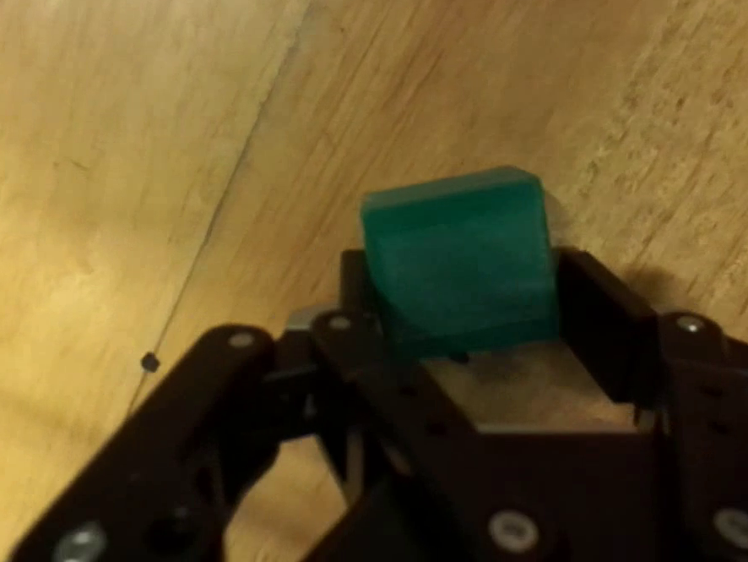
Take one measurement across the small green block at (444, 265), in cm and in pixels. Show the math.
Actual size ≈ 4.2 cm
Edges: (369, 276), (550, 251)
Size in the image = sqrt((550 - 369)^2 + (276 - 251)^2) = 183 px
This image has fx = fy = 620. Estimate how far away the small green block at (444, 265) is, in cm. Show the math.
Depth = focal length * actual size / size in the image = 620 * 4.2 / 183 = 14.2 cm
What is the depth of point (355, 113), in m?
0.167
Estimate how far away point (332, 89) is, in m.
0.167
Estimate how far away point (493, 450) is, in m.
0.079
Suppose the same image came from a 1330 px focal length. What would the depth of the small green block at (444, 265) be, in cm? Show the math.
Depth = focal length * actual size / size in the image = 1330 * 4.2 / 183 = 30.5 cm
